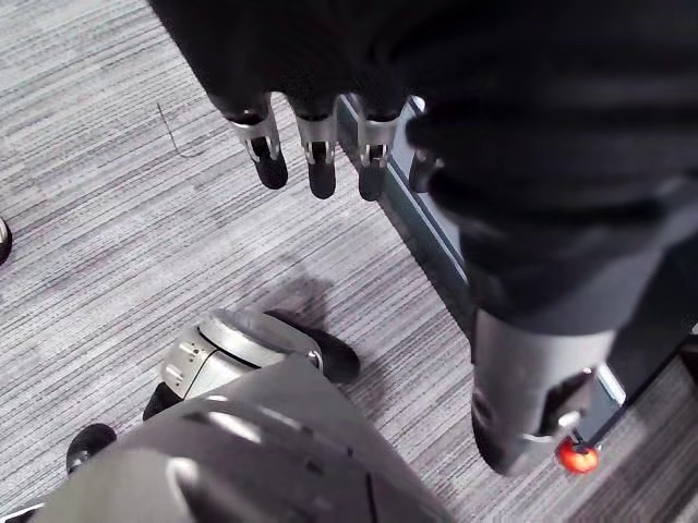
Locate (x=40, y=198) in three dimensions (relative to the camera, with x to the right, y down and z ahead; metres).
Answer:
(-0.480, -0.109, 0.497)

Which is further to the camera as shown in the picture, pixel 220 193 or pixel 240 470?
pixel 220 193

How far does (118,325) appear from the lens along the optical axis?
492mm

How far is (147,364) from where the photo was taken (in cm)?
49.2

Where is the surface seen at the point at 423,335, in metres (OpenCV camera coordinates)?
(0.111, 0.109, 0.562)

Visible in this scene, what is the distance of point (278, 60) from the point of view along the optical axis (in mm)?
76

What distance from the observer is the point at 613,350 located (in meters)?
0.477

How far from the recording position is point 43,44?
0.527m

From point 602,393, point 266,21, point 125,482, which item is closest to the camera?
point 266,21

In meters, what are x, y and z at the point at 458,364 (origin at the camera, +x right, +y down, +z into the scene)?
(0.170, 0.159, 0.562)

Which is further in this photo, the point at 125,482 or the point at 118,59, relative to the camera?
the point at 118,59

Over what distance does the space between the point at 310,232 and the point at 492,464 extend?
47.5cm

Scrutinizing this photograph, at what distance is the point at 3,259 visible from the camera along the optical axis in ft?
1.568

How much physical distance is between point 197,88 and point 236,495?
0.630 m

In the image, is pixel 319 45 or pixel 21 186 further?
pixel 21 186

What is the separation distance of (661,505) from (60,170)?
3.783 feet

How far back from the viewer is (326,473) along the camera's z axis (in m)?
0.144

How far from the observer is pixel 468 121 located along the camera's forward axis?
0.061m

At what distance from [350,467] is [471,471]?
0.483 meters

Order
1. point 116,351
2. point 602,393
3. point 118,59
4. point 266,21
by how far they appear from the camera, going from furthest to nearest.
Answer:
point 118,59
point 116,351
point 602,393
point 266,21

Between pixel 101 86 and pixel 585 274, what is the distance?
72.1 cm

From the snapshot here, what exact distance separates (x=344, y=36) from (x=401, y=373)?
0.531 metres

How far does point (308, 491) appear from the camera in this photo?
0.132m
